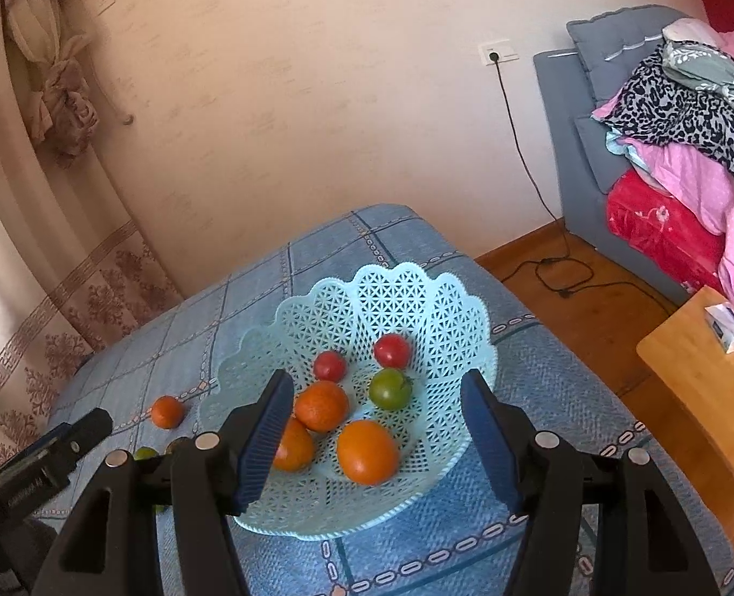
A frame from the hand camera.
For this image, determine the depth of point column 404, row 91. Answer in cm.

It's about 101.2 centimeters away.

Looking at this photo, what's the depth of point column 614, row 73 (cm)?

Estimated at 80.0 centimeters.

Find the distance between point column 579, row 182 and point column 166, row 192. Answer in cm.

I'd say 166.2 centimeters.

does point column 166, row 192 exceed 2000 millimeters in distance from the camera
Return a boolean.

False

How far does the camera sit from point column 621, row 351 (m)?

I'd say 0.862 meters.

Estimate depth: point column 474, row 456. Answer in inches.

The depth is 7.0 inches.

